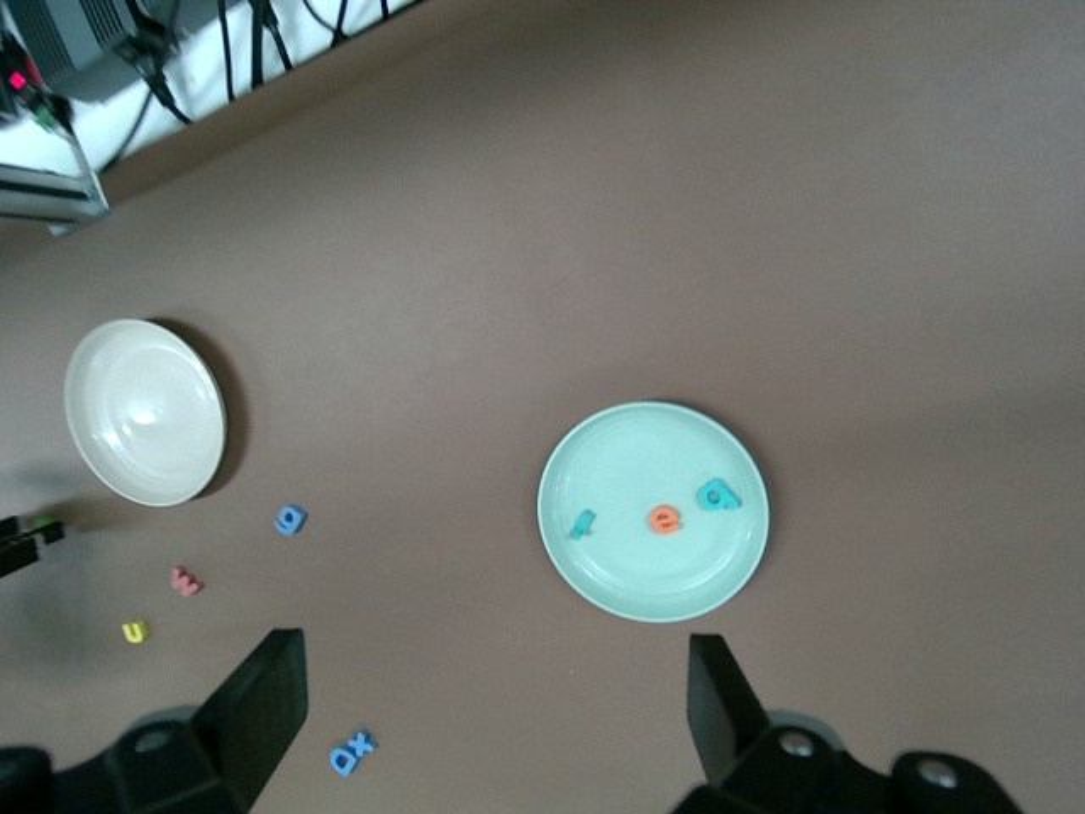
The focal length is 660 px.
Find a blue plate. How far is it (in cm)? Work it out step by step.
Position in the image: (641, 457)
Endpoints: (538, 512), (768, 512)
Size in the image = 768 - 538 = 230 px
Actual size ≈ 19.9 cm
Distance = focal length × actual size / size in the image = 660 × 19.9 / 230 = 57.1 cm
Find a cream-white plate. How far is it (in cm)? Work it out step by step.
Position in the image: (144, 411)
Endpoints: (102, 326), (188, 499)
Size in the image = √((188 - 102)² + (499 - 326)²) = 193 px
Actual size ≈ 20.2 cm
Distance = focal length × actual size / size in the image = 660 × 20.2 / 193 = 69.1 cm
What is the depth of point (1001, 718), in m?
0.547
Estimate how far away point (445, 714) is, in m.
0.689
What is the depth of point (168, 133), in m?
0.645
